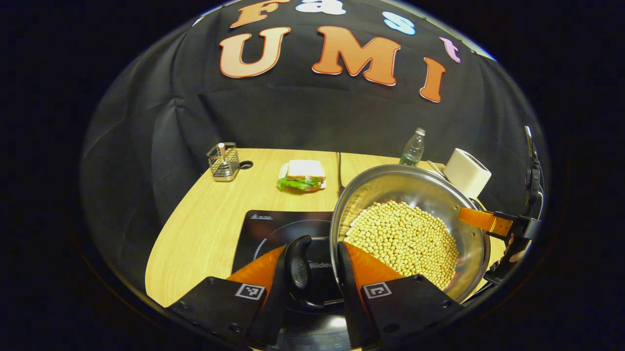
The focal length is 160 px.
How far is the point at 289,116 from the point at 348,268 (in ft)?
2.101

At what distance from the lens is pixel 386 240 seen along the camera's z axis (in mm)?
183

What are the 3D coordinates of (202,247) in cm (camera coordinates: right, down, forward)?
(-22.5, 16.8, 23.1)

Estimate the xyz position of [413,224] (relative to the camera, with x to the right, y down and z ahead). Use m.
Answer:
(0.170, 0.092, 0.210)

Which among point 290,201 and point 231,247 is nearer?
point 231,247

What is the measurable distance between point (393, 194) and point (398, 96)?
0.520 meters

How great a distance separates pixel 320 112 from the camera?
59.6 centimetres

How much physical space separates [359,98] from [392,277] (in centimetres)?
65.4

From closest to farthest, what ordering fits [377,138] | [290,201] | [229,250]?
[229,250], [290,201], [377,138]

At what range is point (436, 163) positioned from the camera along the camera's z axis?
0.655 metres

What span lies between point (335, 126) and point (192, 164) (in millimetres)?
727

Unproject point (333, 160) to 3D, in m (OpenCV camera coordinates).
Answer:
(0.089, -0.072, 0.621)

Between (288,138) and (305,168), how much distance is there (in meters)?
0.281

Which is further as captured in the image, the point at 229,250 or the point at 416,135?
the point at 416,135

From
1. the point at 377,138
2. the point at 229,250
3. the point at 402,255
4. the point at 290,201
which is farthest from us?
the point at 377,138

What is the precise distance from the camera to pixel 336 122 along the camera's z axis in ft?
2.040

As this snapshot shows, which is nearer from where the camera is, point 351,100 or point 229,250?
point 229,250

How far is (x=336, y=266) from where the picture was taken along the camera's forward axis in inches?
4.06

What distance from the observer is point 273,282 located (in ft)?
0.248

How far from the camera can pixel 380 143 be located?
0.652 metres

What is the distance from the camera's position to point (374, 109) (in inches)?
21.97

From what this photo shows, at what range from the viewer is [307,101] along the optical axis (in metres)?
0.560

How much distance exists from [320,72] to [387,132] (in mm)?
401
